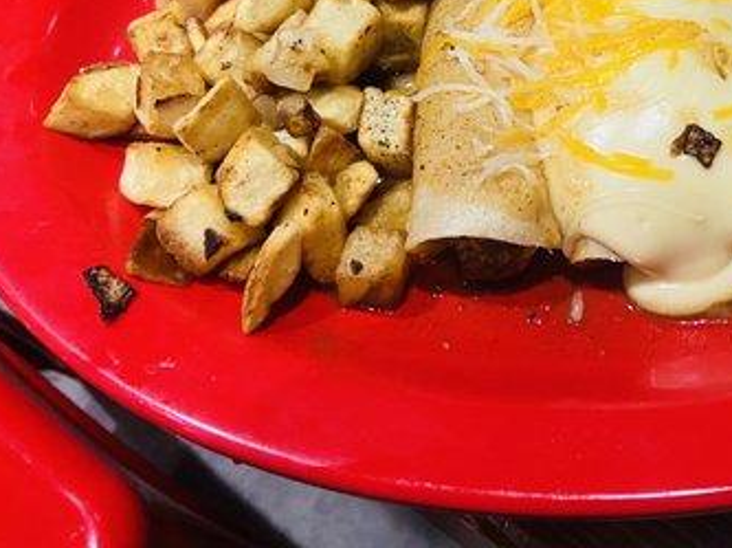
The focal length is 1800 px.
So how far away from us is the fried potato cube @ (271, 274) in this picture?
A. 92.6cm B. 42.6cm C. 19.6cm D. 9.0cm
B
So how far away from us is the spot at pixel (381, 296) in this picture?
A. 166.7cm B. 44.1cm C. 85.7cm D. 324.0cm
B
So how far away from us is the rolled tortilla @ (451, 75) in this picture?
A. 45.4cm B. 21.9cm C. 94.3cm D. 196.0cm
A
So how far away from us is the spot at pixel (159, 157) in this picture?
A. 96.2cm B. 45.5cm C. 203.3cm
B
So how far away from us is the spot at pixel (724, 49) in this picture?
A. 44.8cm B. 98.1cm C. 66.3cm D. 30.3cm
A
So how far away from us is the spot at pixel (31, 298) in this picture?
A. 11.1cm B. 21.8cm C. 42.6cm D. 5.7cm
C
